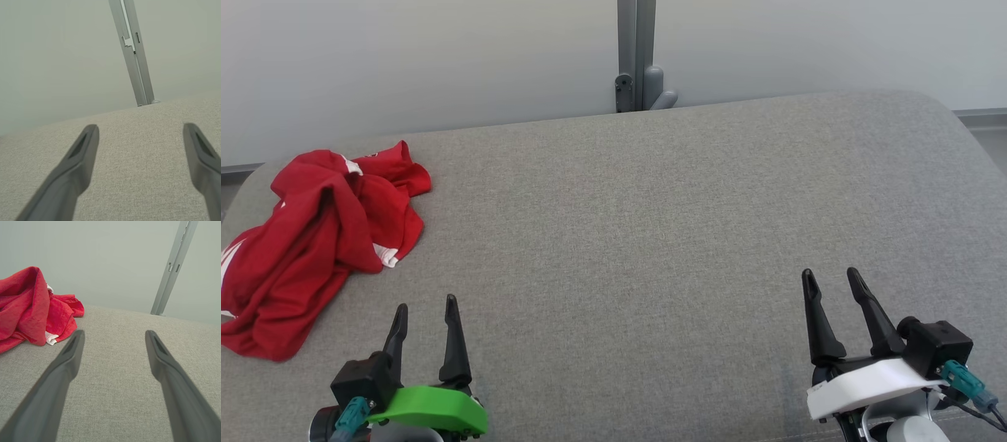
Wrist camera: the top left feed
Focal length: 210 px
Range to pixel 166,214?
23.2 cm.

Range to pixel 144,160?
31.6 cm.

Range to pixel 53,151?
42.5 cm.

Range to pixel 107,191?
28.8 cm.

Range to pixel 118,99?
78.8 cm.

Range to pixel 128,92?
77.1 cm.

